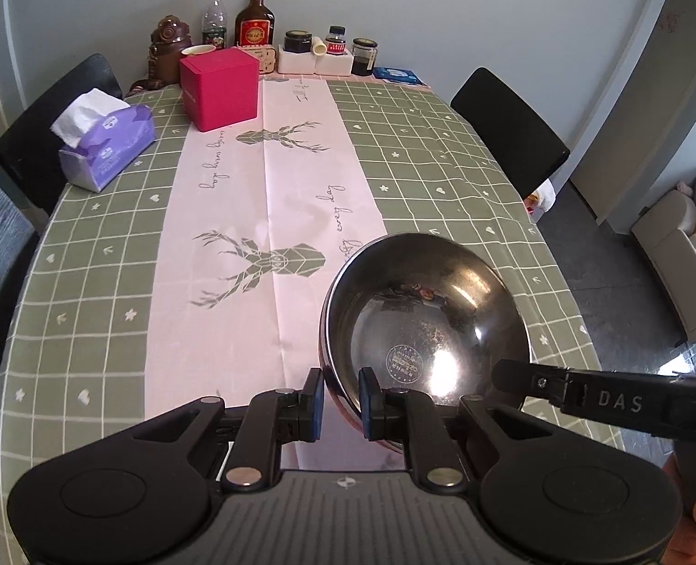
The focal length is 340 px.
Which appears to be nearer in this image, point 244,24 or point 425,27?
point 244,24

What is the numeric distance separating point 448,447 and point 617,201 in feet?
8.72

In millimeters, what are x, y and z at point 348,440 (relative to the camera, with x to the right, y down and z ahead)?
(1, 145, 293)

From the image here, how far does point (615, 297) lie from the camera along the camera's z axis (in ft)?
5.28

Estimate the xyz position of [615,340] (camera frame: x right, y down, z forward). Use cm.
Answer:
(144.8, 29.5, 141.8)

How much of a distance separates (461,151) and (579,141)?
973 millimetres

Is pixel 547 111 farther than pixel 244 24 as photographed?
Yes

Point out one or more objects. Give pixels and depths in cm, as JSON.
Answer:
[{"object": "red box", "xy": [220, 92], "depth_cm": 49.2}, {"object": "purple tissue pack", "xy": [108, 145], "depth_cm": 39.3}, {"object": "steel bowl", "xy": [424, 319], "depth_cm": 19.9}]

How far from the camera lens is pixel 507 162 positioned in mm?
632

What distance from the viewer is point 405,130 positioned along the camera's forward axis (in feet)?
2.11

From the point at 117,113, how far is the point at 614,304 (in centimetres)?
230.2

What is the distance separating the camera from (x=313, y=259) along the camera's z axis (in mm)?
407

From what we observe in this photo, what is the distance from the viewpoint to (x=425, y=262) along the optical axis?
0.21 metres

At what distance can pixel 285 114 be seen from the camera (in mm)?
603

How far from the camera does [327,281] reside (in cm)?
39.3

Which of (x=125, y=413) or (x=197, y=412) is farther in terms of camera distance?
(x=125, y=413)

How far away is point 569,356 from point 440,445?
434 mm

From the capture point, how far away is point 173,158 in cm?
48.1
